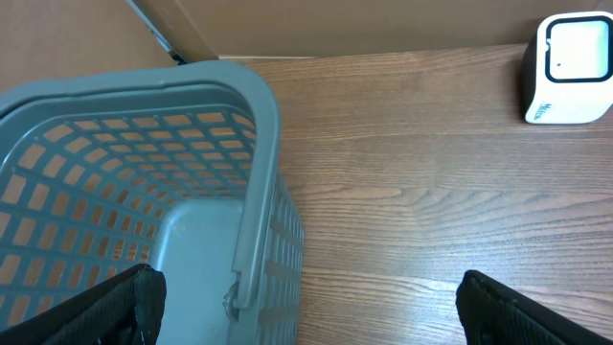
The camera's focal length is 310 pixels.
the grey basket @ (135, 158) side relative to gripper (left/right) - left
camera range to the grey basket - 37.4 cm
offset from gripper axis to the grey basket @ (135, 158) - left by 20.7 cm, then down by 7.6 cm
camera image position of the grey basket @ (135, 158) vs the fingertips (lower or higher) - higher
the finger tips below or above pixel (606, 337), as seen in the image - above
